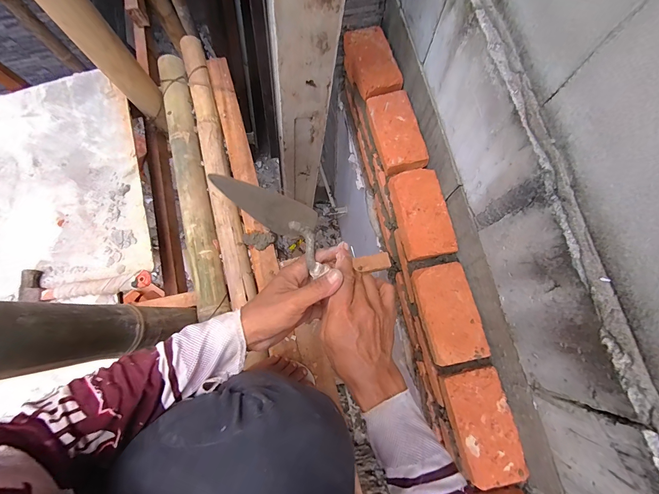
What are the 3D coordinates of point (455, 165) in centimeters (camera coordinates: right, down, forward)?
(25.9, -16.6, 61.8)

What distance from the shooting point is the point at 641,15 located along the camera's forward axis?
0.278 metres

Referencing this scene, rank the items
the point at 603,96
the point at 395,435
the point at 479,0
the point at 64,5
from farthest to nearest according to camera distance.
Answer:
the point at 64,5 → the point at 479,0 → the point at 603,96 → the point at 395,435

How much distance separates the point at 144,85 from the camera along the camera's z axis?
746mm

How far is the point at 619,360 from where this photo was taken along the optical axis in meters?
0.346

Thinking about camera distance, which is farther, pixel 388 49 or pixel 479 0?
pixel 388 49

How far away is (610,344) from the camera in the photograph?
352 mm

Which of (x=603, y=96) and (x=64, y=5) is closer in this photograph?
(x=603, y=96)

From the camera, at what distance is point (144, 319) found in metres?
0.496

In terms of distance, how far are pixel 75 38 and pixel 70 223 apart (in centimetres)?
39.5

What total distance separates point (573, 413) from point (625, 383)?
11.8 cm

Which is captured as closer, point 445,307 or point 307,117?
point 445,307

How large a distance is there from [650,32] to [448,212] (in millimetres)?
425

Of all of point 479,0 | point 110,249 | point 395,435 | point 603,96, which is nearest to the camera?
point 395,435

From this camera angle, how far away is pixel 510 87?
42.8 cm

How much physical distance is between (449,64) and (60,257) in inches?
36.80

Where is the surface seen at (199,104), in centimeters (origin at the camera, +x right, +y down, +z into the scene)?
(-33.2, -36.5, 77.4)

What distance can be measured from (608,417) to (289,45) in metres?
0.778

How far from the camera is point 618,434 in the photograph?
1.185ft

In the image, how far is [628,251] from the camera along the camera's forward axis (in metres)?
0.331

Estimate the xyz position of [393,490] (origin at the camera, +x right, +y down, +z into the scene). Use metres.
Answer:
(0.063, 0.237, 0.295)

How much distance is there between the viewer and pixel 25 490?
0.201 meters

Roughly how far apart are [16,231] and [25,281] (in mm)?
153
